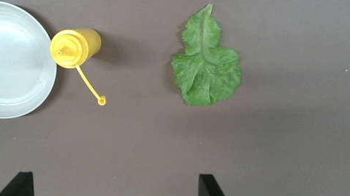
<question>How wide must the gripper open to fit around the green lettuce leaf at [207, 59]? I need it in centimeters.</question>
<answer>9.3 centimeters</answer>
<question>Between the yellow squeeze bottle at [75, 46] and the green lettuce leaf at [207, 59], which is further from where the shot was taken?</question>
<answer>the green lettuce leaf</answer>
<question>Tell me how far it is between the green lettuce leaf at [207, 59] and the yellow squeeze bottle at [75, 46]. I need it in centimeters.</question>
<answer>23.0 centimeters</answer>
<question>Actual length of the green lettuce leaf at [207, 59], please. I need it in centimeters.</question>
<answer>14.4 centimeters</answer>
